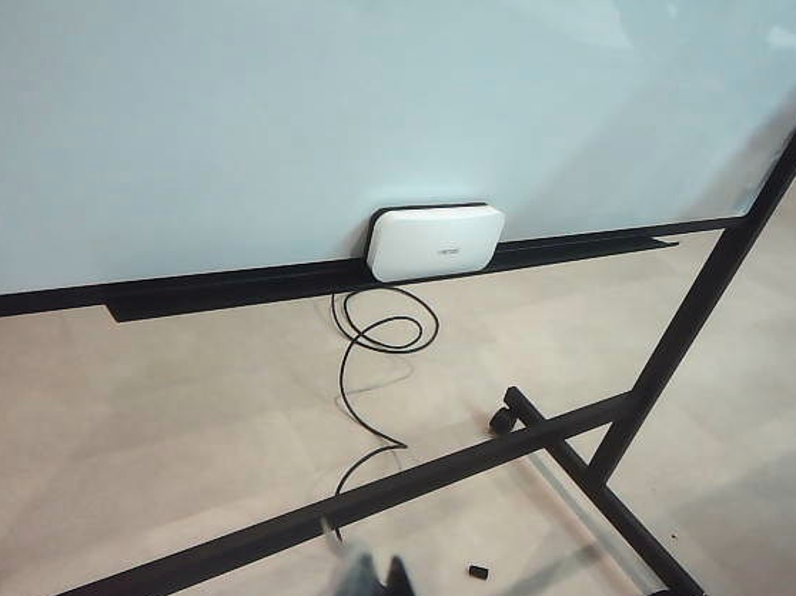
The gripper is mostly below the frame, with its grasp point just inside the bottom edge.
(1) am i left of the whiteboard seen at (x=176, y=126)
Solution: no
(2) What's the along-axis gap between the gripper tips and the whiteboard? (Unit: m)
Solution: 0.344 m
